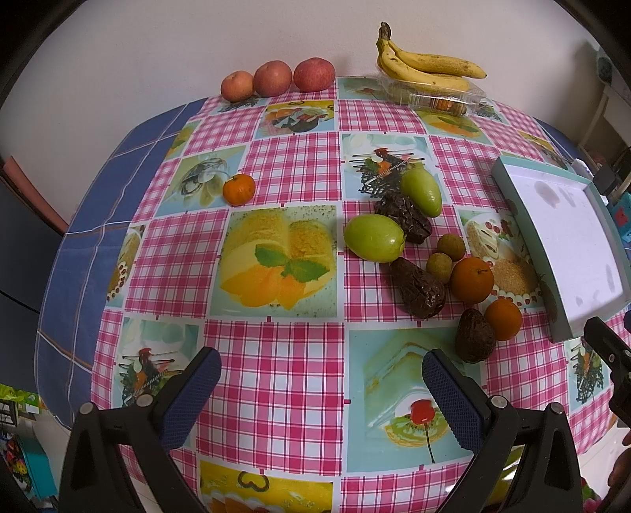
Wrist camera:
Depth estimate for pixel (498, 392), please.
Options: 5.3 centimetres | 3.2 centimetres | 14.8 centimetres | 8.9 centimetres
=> 14.8 centimetres
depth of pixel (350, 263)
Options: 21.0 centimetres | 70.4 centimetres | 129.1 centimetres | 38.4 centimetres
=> 21.0 centimetres
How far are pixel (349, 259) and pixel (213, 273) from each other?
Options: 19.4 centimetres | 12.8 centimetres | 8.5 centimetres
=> 12.8 centimetres
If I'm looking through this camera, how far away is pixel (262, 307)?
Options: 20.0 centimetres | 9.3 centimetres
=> 20.0 centimetres
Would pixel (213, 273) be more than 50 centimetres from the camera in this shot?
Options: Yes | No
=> No
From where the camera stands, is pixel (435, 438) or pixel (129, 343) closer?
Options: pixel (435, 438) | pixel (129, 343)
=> pixel (435, 438)
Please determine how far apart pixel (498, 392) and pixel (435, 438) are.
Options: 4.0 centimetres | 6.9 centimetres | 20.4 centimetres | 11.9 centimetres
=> 6.9 centimetres
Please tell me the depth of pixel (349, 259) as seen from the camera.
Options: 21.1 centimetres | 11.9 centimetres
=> 21.1 centimetres
